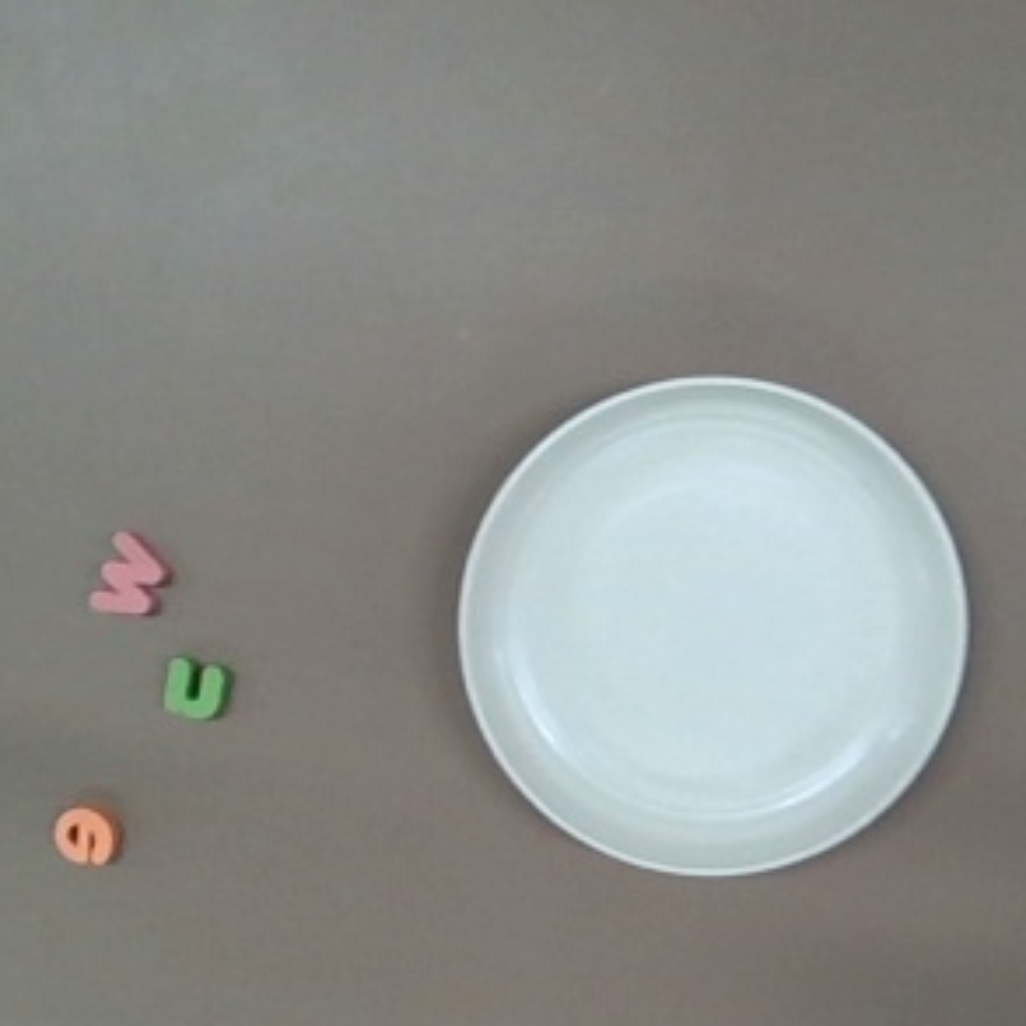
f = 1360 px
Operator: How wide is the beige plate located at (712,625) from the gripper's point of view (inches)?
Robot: 7.9 inches.
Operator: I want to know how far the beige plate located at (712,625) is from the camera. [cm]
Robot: 55.1 centimetres.
